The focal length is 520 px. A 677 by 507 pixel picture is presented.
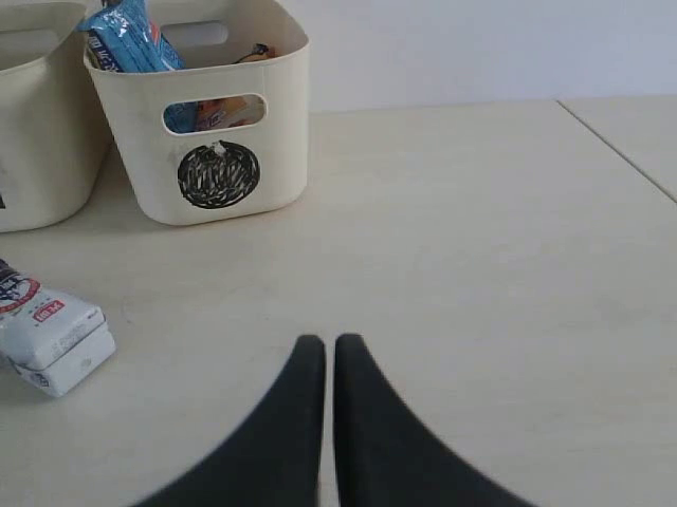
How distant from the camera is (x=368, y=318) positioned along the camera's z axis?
37.4 cm

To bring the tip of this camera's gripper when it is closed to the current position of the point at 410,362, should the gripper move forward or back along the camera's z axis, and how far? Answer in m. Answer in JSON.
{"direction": "forward", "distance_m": 0.221}

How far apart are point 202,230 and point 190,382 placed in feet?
0.544

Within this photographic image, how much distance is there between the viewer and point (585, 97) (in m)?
0.686

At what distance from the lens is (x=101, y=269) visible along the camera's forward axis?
0.422 meters

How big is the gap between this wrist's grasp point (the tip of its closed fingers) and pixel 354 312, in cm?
26.1

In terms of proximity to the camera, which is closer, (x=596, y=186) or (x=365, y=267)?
(x=365, y=267)

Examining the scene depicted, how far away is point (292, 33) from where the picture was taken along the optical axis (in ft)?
1.579

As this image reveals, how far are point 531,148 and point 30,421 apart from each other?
51.8 centimetres

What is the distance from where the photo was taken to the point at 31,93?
403 mm

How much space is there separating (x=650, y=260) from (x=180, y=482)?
44.4 cm

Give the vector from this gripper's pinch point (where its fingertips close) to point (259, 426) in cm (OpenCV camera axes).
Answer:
(-1.1, -0.3, -4.1)

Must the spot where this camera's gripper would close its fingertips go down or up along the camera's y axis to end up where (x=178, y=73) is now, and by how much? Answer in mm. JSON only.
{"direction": "up", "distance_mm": 145}

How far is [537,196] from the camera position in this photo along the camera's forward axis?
1.632 ft

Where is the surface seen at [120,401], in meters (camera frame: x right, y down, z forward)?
(-0.132, 0.104, 0.321)

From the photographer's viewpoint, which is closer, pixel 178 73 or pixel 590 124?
pixel 178 73

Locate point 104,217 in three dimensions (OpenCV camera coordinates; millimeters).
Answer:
(-214, -13, 483)

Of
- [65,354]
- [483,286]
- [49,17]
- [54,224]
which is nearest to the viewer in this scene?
[65,354]

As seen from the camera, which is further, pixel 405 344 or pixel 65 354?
pixel 405 344

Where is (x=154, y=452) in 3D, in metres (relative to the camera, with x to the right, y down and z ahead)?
(-0.102, 0.124, 0.294)

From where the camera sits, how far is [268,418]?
0.265ft

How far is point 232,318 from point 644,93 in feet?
2.035

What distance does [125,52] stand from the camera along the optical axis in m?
0.419

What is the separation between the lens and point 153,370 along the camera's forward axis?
340mm

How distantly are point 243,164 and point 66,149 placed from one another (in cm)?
15.6

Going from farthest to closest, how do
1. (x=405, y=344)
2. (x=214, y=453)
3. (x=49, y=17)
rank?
(x=49, y=17), (x=405, y=344), (x=214, y=453)

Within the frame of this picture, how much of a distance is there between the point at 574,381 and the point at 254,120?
0.980 ft
